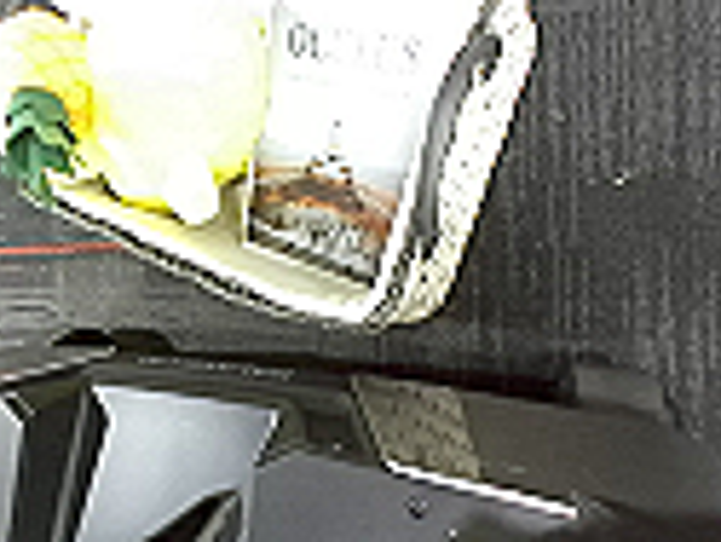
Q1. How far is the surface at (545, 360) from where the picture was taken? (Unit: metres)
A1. 0.471 m

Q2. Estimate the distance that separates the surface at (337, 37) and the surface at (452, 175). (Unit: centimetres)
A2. 14.9 cm

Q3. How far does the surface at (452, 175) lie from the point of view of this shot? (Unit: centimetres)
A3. 38.9 cm

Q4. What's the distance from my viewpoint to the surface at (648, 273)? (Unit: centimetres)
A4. 44.3 cm

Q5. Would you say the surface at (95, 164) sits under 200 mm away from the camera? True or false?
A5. False

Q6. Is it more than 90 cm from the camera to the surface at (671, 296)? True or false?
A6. False

